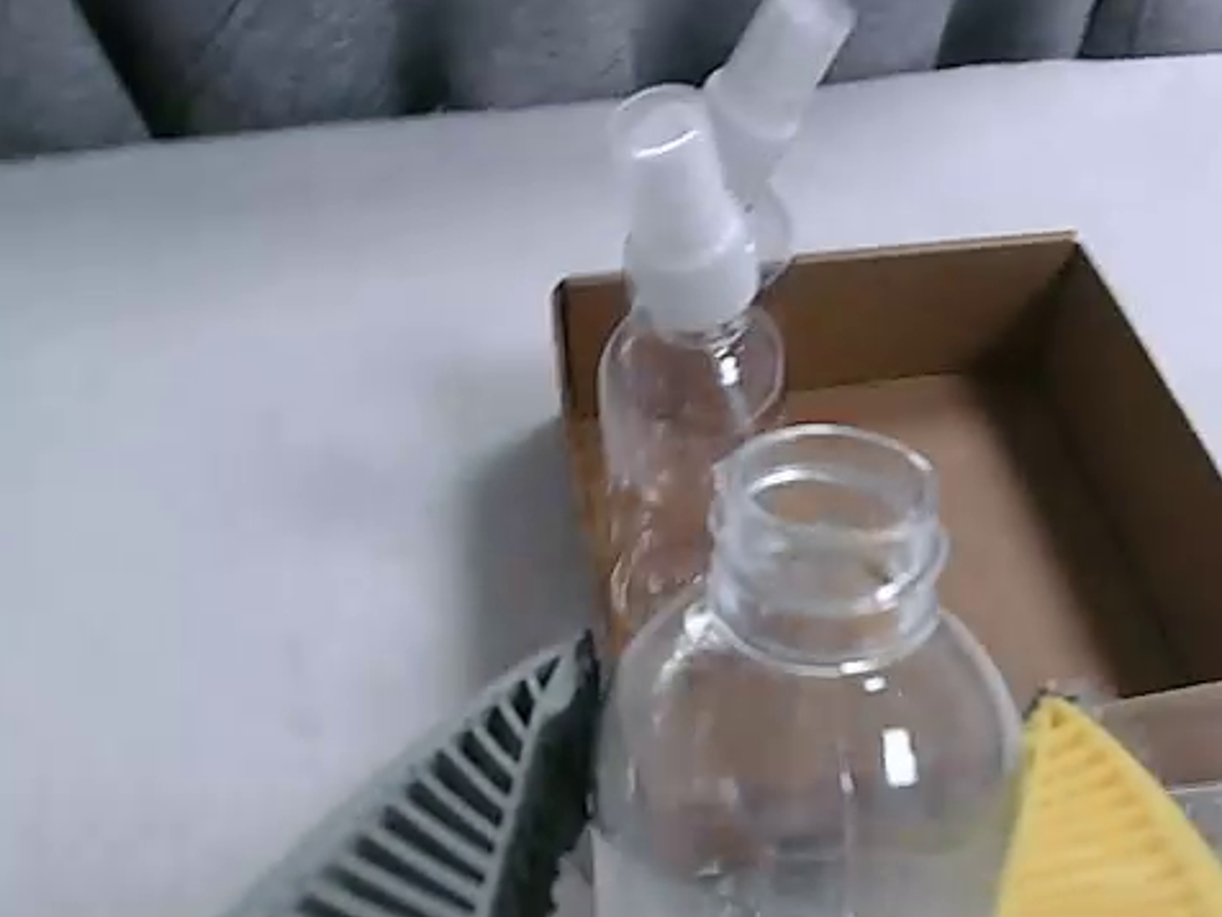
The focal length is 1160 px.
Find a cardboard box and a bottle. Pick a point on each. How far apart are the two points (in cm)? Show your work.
Cardboard box: at (1112, 574), depth ≈ 32.9 cm
Bottle: at (809, 741), depth ≈ 10.9 cm
Offset across the image ≈ 10.7 cm
Depth offset = 32.9 − 10.9 = 22.0 cm
Straight-line distance = √(offset across the image² + depth offset²) = √(10.7² + 22.0²) = 24.5 cm
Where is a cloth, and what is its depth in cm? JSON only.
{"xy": [52, 8], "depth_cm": 39.8}
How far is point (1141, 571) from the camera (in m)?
0.325
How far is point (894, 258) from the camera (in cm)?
33.6
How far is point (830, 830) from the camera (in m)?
0.109
